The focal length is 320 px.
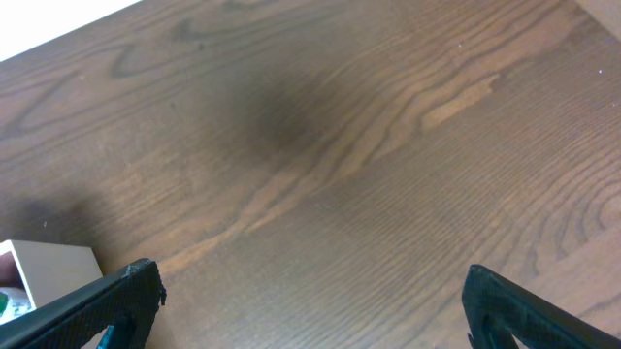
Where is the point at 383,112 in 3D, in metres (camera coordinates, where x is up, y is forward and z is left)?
(0.069, 0.362, -0.087)

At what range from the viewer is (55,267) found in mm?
257

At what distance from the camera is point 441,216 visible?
1.065ft

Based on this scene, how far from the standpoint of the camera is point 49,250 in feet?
0.851

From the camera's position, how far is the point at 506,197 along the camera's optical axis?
329 mm

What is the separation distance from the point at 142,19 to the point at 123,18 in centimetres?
2.5

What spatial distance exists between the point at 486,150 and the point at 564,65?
15.8cm

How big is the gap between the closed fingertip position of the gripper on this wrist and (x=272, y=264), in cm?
22.9

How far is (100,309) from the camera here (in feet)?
0.231

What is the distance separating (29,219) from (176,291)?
0.181m

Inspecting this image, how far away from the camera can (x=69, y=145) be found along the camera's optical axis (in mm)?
357

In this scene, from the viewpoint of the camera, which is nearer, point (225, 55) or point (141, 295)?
point (141, 295)

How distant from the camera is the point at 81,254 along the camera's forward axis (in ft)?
0.981

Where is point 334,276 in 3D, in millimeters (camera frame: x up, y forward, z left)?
(-102, 309, -26)

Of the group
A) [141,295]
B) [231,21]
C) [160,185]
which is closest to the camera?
[141,295]

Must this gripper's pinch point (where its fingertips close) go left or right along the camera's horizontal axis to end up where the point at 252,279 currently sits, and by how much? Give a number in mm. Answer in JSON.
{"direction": "left", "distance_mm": 54}

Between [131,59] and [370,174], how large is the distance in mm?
326

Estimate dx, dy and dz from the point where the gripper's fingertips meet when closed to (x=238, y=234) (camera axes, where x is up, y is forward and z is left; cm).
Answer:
(-2.8, 22.8, 7.1)

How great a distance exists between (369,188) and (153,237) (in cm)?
23.0

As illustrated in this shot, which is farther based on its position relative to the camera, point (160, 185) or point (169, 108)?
point (169, 108)

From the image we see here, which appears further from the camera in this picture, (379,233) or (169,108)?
(169,108)

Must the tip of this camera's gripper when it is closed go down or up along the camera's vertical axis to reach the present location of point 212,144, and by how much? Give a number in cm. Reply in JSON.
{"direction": "up", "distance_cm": 6.7}

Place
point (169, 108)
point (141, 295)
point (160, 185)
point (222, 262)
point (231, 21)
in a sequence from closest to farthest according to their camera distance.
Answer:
point (141, 295), point (222, 262), point (160, 185), point (169, 108), point (231, 21)

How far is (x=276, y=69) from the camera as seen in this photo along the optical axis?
0.383 m

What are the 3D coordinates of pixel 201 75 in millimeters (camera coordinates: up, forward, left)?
(120, 383, 130)

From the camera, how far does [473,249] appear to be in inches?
12.36

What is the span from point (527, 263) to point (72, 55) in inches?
22.61
